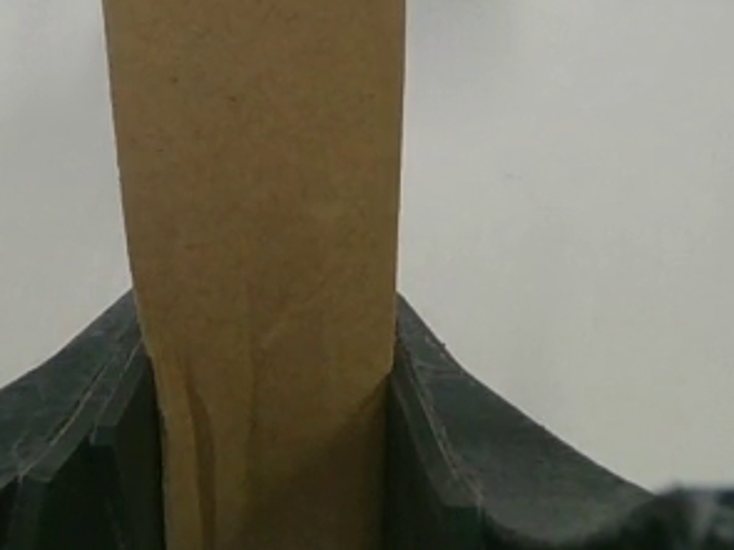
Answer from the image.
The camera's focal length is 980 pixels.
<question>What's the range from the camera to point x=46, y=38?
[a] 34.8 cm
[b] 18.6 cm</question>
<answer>a</answer>
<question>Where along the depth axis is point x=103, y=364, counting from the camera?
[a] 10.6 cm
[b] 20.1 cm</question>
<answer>a</answer>
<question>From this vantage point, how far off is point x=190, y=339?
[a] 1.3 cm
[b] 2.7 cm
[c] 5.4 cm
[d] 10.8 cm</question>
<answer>d</answer>
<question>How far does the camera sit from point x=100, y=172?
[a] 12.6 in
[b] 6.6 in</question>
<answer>a</answer>
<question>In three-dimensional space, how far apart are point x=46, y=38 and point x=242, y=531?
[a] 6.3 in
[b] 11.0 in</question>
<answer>b</answer>
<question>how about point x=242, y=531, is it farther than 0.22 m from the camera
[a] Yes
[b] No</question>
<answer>b</answer>
